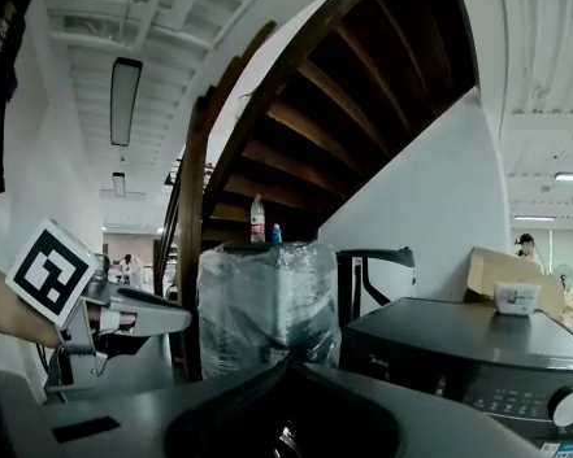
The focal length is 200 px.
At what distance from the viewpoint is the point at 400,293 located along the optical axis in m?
1.116

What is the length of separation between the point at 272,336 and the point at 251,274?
252 mm

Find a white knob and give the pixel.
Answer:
(569, 409)

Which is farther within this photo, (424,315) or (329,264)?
(329,264)

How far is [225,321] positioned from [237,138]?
3.176ft

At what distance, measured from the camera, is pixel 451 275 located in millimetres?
1249

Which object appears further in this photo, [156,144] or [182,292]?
[156,144]

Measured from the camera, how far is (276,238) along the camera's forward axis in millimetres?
1095

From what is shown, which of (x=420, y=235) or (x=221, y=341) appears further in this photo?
(x=420, y=235)

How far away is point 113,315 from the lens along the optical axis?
13.5cm

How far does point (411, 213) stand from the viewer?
1532mm

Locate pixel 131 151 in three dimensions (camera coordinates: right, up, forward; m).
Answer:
(-2.301, 1.264, 2.530)

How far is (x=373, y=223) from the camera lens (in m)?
1.764

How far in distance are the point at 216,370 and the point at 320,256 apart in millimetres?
731

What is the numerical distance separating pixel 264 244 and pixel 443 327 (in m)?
0.646

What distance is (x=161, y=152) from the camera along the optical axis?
8.698 ft

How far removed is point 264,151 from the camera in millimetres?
1253

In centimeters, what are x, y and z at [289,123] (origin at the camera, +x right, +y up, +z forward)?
(1.4, 61.7, 112.0)
